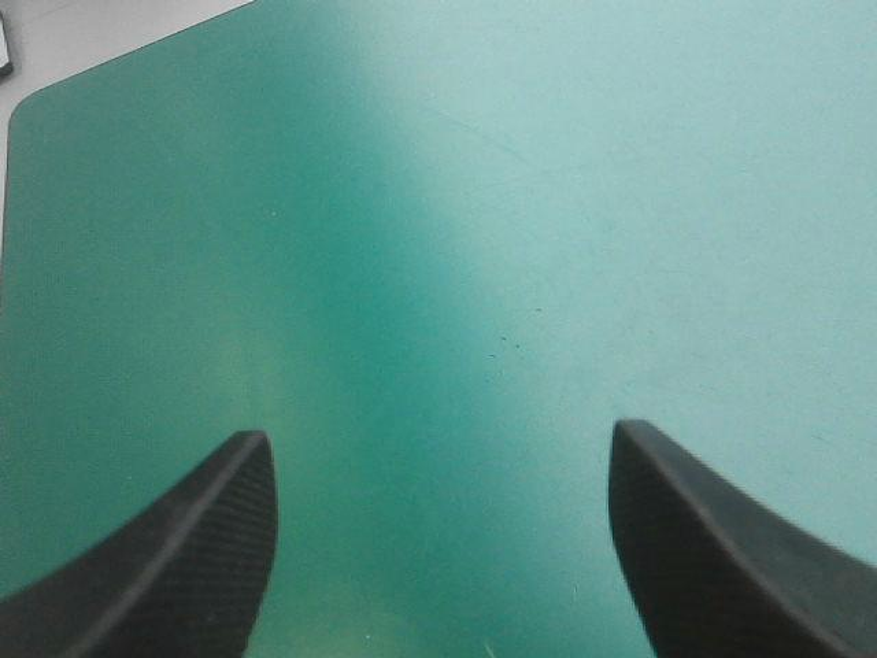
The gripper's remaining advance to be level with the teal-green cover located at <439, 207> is 37.6 cm.
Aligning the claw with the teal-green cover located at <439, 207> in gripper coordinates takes 0.6 cm to the right and 4.1 cm down.
